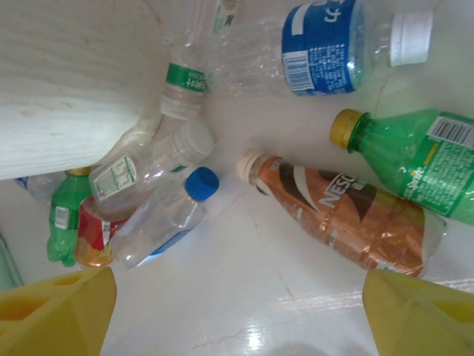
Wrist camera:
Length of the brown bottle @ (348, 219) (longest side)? 16 centimeters
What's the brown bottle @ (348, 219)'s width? 5 centimeters
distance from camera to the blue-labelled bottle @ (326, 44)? 18 centimeters
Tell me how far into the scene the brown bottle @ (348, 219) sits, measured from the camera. 19 centimeters
